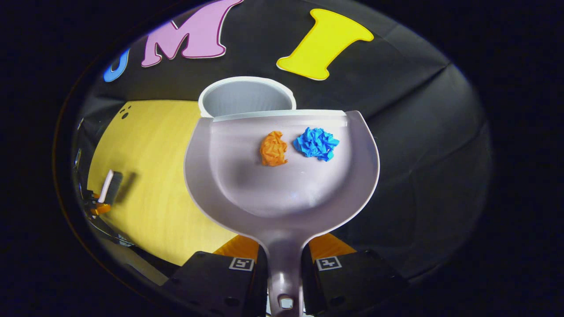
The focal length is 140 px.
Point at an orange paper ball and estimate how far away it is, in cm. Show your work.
Location: (272, 149)
Edges: (260, 148), (287, 148)
Size in the image = 287 - 260 = 27 px
True size ≈ 3.3 cm
Distance = focal length × true size / size in the image = 140 × 3.3 / 27 = 17.1 cm
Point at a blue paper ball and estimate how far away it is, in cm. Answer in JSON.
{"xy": [316, 143], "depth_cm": 16.4}
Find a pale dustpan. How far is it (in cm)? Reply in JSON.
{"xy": [246, 176], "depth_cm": 16.8}
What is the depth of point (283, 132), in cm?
17.6
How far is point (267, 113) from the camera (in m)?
0.172
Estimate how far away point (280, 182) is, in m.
0.165
